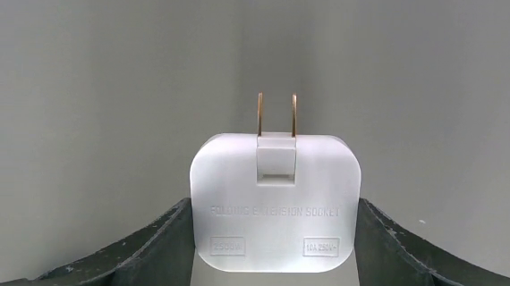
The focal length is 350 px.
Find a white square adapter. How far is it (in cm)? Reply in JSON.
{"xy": [275, 196], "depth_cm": 13.2}
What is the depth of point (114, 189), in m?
0.212
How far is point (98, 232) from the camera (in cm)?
21.7
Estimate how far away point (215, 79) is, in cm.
20.0
